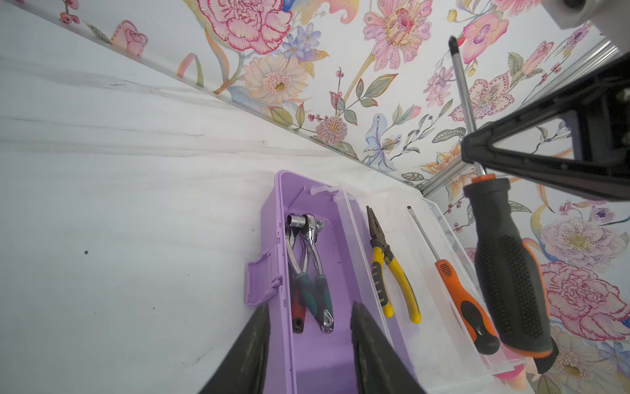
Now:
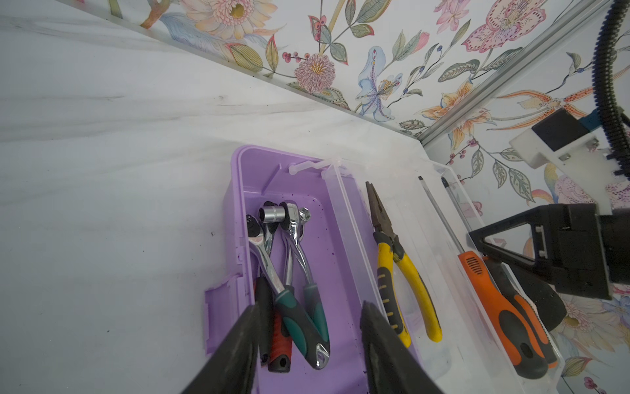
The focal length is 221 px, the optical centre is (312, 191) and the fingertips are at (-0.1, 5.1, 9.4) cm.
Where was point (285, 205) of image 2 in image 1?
[305, 216]
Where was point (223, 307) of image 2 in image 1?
[261, 274]
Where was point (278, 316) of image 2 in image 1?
[296, 290]
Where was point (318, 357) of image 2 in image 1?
[325, 319]
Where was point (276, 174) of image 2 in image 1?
[300, 194]
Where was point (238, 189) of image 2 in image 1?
[279, 194]
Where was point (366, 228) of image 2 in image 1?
[365, 237]
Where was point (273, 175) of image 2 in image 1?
[298, 195]
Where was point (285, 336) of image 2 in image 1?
[301, 305]
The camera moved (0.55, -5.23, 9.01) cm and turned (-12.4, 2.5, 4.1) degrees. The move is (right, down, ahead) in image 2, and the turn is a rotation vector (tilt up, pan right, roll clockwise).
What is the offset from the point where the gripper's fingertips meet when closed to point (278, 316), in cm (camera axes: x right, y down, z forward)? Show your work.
Same point in image 1: (296, 290)
Lens distortion: small
Without the rotation = (296, 290) rotated by (12.4, -2.5, -4.1) degrees = (293, 238)
Parallax in y = 238 - 316 = -78 px
Pixels from centre = 238 - 191 = 47 px
Depth = (focal length × move down - pixels from centre × move ahead) / parallax = (221 × (-5.23) - 47 × 9.01) / (-78) = (-1155.83 - 423.47) / (-78) = -1579.3 / (-78) = 20.2 cm
Right of the camera ≈ -3.1 cm
Down from the camera ≈ 10.6 cm
From the fingertips = (right, down, depth) - fingertips = (-3.1, 10.6, 20.2) - (-0.1, 5.1, 9.4) = (-3.0, 5.5, 10.8) cm
Between the fingers? no
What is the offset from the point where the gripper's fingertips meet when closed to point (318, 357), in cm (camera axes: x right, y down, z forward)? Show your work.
Same point in image 1: (325, 319)
Lens distortion: small
Without the rotation = (325, 319) rotated by (12.4, -2.5, -4.1) degrees = (321, 260)
Parallax in y = 260 - 357 = -97 px
Pixels from centre = 260 - 191 = 69 px
Depth = (focal length × move down - pixels from centre × move ahead) / parallax = (221 × (-5.23) - 69 × 9.01) / (-97) = (-1155.83 - 621.69) / (-97) = -1777.52 / (-97) = 18.3 cm
Right of the camera ≈ 0.5 cm
Down from the camera ≈ 12.8 cm
From the fingertips = (right, down, depth) - fingertips = (0.5, 12.8, 18.3) - (-0.1, 5.1, 9.4) = (0.6, 7.7, 8.9) cm
Between the fingers? no
